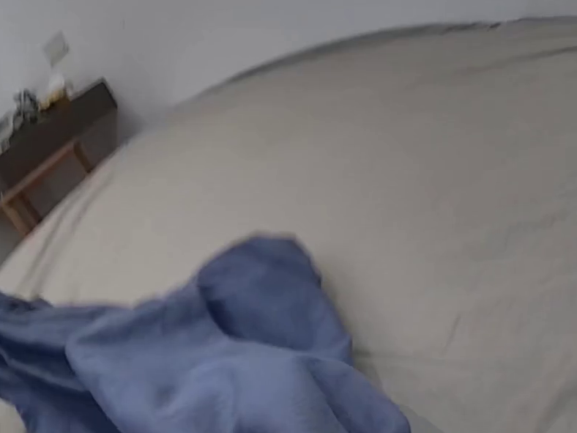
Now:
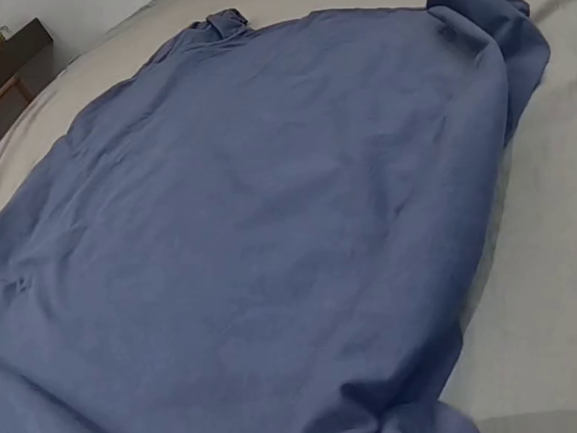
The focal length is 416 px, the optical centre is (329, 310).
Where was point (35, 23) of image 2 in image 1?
[101, 86]
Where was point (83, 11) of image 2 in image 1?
[151, 76]
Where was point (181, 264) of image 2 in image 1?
out of view
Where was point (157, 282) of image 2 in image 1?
out of view
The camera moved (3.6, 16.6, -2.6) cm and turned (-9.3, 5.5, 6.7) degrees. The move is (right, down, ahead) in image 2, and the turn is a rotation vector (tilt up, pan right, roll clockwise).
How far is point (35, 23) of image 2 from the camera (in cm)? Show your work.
Match in image 1: (101, 86)
Lens distortion: too large to triangulate
Estimated depth: about 114.8 cm
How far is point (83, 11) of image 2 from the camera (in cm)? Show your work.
Match in image 1: (151, 76)
Lens distortion: too large to triangulate
Estimated depth: about 114.7 cm
